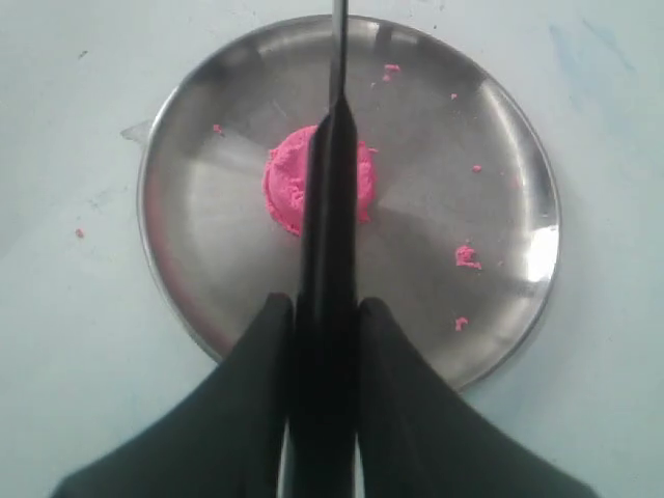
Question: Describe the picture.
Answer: A long dark tool is held over a round, shiny metal plate with a lump of pink dough-like material and a few pink crumbs on it.

Question: I need to know: is the white table located at (79, 233) nearer the camera than the point located at (330, 198) is?
Answer: No.

Question: Need depth of the pink dough located at (282, 187) from the camera. [inches]
Answer: 12.6

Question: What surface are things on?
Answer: A pale, whitish surface with a few faint marks.

Question: how far apart pixel (395, 64) and the steel plate located at (519, 156)
[inches]
Answer: 4.3

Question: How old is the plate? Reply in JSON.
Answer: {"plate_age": null, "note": "can't tell from the photo"}

